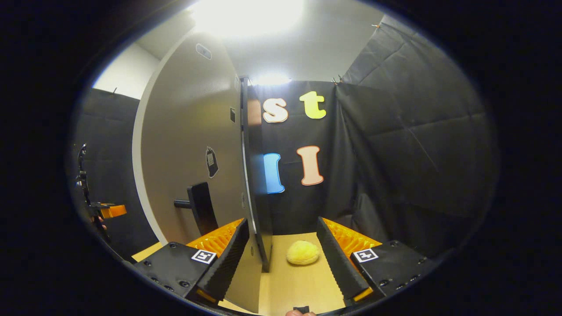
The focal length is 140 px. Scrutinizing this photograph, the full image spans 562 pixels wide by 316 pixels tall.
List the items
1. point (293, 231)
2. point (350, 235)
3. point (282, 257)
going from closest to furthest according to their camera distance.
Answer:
point (350, 235) < point (282, 257) < point (293, 231)

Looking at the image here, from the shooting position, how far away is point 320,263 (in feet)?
1.665

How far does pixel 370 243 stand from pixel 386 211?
0.778 meters

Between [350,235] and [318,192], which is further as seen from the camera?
[318,192]

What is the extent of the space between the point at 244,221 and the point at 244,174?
27.7 centimetres

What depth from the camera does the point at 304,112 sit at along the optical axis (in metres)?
1.016

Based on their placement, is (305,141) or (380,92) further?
(305,141)

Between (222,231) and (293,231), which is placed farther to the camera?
(293,231)

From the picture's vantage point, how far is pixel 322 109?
3.382 feet

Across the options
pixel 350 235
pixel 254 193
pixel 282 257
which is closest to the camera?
pixel 350 235

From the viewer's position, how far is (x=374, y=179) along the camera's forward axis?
0.708 meters

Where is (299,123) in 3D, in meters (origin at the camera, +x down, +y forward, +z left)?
(-0.319, 1.004, -0.133)

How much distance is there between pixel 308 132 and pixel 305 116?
14.5cm

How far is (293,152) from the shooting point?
984 mm

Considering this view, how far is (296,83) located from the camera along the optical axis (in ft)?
3.404

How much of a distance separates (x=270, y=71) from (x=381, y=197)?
1424mm

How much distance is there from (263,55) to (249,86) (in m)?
1.091

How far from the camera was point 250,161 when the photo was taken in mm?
415

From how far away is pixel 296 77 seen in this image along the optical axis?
3.534 feet

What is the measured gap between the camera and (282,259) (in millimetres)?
604

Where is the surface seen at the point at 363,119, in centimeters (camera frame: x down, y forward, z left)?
(-29.3, 72.8, -50.5)

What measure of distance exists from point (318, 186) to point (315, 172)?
0.124 metres

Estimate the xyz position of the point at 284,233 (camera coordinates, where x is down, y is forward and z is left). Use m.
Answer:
(0.628, 0.960, -0.023)
